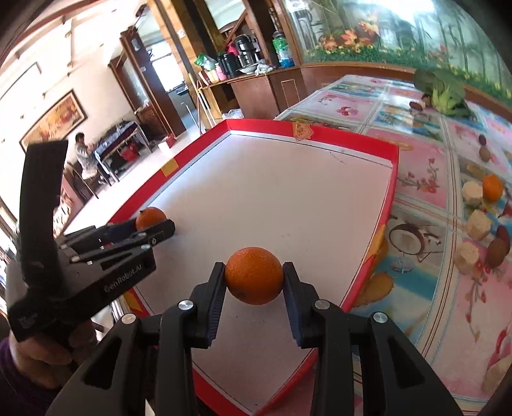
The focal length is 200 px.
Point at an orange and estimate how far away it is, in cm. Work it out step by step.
Location: (253, 275)
Edges: (224, 275), (283, 275)
Size in pixels = 283 - 224 = 59 px
Physical size ≈ 3.2 cm
Depth = focal length * physical size / size in pixels = 200 * 3.2 / 59 = 10.8 cm
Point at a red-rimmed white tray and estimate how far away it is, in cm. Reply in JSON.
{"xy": [313, 200], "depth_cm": 16.4}
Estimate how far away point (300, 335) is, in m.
0.06
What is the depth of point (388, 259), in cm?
11.3
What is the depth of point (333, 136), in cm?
18.2
